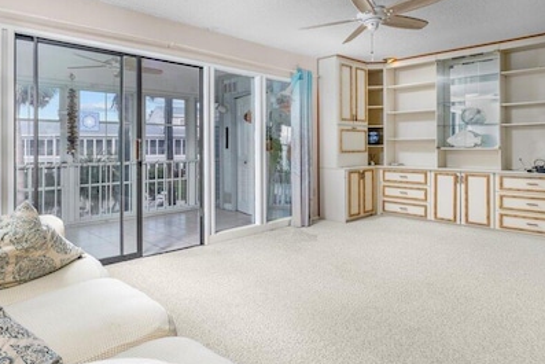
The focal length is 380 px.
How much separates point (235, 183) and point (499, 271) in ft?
13.7

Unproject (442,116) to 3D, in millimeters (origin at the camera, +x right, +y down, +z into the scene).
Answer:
(2571, -1016, 5760)

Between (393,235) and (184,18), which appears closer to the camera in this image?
(184,18)

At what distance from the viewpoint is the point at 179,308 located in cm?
275

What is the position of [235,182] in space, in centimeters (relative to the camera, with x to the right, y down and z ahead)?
(-66, -2, 663)

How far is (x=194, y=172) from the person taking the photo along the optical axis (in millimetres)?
6441

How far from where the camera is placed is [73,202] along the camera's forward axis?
5085 millimetres

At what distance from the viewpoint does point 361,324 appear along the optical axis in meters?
2.54

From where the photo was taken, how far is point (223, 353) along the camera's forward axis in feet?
7.18

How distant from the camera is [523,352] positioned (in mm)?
2232

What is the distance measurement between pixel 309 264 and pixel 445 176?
2947 mm

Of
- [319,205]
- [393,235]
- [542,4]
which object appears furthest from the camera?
[319,205]

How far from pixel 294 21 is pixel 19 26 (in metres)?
2.61

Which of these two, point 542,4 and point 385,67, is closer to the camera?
point 542,4

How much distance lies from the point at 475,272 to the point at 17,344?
11.7ft

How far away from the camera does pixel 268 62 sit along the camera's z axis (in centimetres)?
516

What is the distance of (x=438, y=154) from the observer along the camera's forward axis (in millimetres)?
5792

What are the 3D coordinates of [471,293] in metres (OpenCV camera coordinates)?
(1.54, 0.85, 3.05)

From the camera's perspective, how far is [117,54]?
12.5ft

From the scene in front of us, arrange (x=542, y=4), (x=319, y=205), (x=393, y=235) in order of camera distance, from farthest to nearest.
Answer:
(x=319, y=205) > (x=393, y=235) > (x=542, y=4)

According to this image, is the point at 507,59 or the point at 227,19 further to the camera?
the point at 507,59

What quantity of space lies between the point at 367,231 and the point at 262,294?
2544mm

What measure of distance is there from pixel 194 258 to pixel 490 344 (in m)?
2.65
